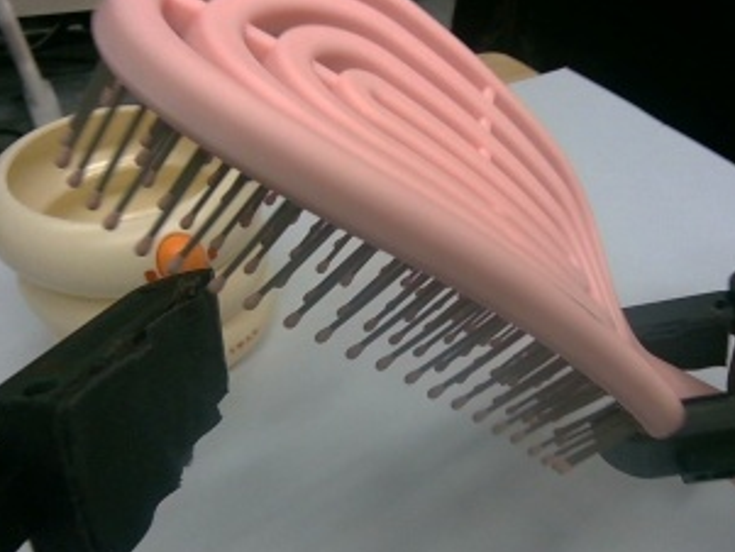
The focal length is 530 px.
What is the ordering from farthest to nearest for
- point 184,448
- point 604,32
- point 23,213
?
1. point 604,32
2. point 23,213
3. point 184,448

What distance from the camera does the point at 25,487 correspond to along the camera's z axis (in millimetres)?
72

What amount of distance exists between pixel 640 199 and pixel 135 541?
399 mm

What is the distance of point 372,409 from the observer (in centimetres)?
25.7

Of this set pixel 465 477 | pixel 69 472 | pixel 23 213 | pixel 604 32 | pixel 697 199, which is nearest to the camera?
pixel 69 472

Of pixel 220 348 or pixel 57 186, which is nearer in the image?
pixel 220 348

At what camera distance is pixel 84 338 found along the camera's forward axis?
0.279 ft

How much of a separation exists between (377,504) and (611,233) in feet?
0.81

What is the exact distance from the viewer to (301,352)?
0.911 feet

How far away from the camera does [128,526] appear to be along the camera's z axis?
0.08m

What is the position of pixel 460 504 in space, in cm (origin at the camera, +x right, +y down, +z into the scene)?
(4.0, 9.9, 22.6)

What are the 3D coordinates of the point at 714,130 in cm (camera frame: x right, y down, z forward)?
(73.0, -30.7, 103.5)

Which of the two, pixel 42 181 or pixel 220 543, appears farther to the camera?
pixel 42 181

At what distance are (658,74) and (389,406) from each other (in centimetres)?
118.5

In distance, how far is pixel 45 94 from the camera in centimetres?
148.6

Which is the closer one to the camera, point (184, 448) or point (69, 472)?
point (69, 472)

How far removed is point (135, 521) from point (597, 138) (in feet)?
1.50

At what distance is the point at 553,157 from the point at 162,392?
8.1 centimetres

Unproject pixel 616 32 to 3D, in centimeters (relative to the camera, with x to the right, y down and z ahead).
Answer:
(58.2, -56.9, 117.4)

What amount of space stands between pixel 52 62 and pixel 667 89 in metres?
1.74

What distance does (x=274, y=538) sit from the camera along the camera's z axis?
21.6 centimetres

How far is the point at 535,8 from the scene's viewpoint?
1.36 meters

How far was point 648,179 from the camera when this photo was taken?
403 mm
